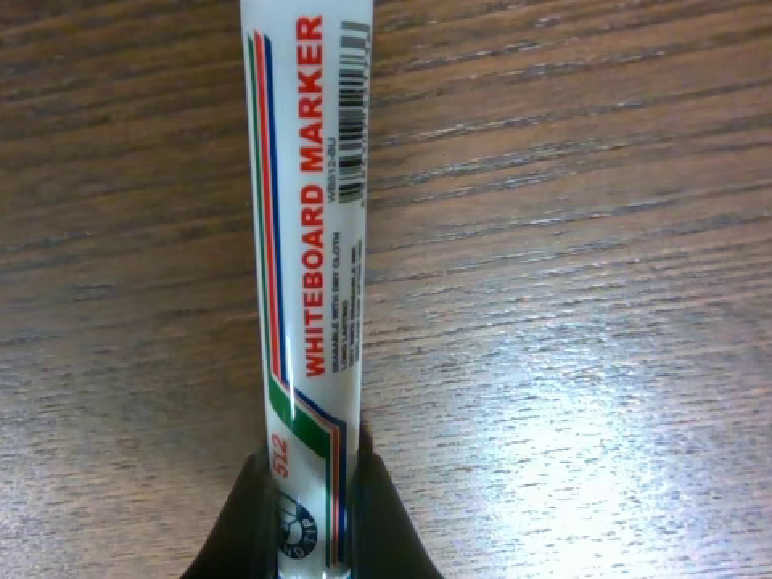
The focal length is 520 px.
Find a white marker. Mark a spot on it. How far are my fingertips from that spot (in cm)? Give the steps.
Where the fingertips would meet: at (316, 479), depth ≈ 9.5 cm
White marker: at (306, 34), depth ≈ 5.8 cm
Ahead = object depth - fingertip depth = 5.8 - 9.5 = -3.7 cm
Right of the fingertips ≈ -0.1 cm
Down from the fingertips ≈ -6.3 cm
Total distance = sqrt(ahead^2 + right^2 + down^2) = sqrt((-3.7)^2 + (-0.1)^2 + (-6.3)^2) = 7.3 cm
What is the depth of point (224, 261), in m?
0.084
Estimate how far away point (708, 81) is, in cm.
7.4
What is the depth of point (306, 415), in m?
0.074
